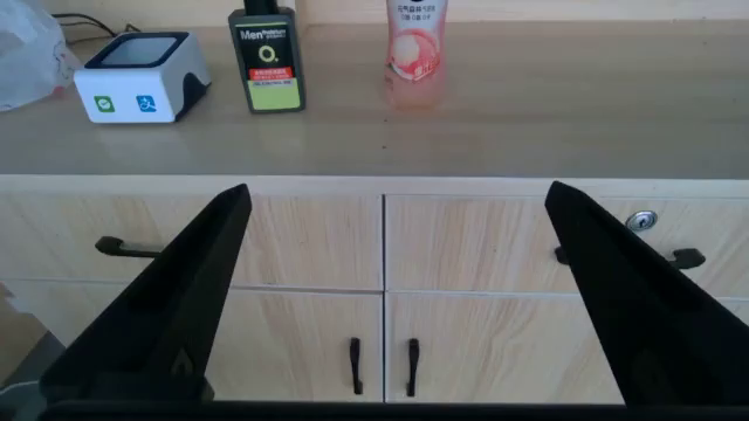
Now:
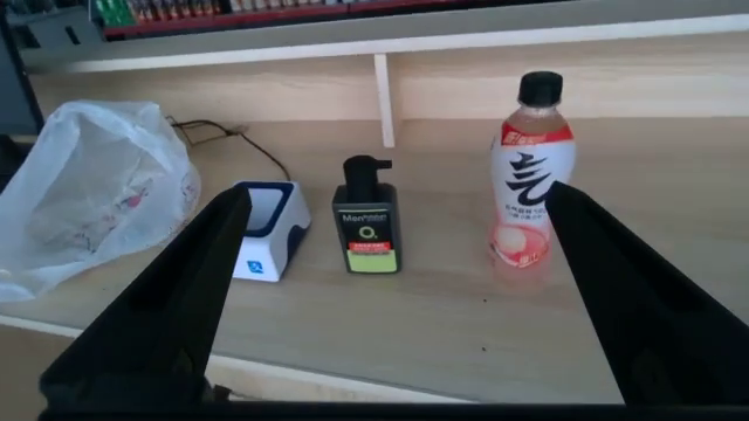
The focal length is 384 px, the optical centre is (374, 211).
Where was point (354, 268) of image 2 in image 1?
[256, 106]
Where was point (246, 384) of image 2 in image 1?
[138, 213]
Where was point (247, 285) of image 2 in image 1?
[140, 130]
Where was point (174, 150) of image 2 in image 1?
[41, 20]
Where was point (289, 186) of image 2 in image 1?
[183, 34]
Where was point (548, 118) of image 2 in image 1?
out of view
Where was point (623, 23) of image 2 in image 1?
out of view
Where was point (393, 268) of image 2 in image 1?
[297, 103]
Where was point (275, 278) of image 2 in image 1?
[171, 118]
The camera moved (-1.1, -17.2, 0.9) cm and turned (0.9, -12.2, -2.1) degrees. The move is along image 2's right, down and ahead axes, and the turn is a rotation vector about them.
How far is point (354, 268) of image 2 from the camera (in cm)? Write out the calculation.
Match in image 1: (256, 106)
Lens distortion: small
Corrected for the turn = (256, 106) rotated by (-0.9, 12.2, 2.1) degrees = (345, 114)
Disparity in y = 114 − 268 = -154 px
Pixels from centre = 114 − 211 = -97 px
Depth = (focal length × move down − pixels from centre × move ahead) / disparity = (384 × (-17.2) − (-97) × 0.9) / (-154) = (-6604.8 − (-87.3)) / (-154) = -6517.5 / (-154) = 42.3 cm
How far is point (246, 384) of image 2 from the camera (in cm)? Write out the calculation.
Match in image 1: (138, 213)
Lens distortion: small
Corrected for the turn = (138, 213) rotated by (-0.9, 12.2, 2.1) degrees = (239, 212)
Disparity in y = 212 − 384 = -172 px
Pixels from centre = 212 − 211 = 1 px
Depth = (focal length × move down − pixels from centre × move ahead) / disparity = (384 × (-17.2) − 1 × 0.9) / (-172) = (-6604.8 − 0.9) / (-172) = -6605.7 / (-172) = 38.4 cm
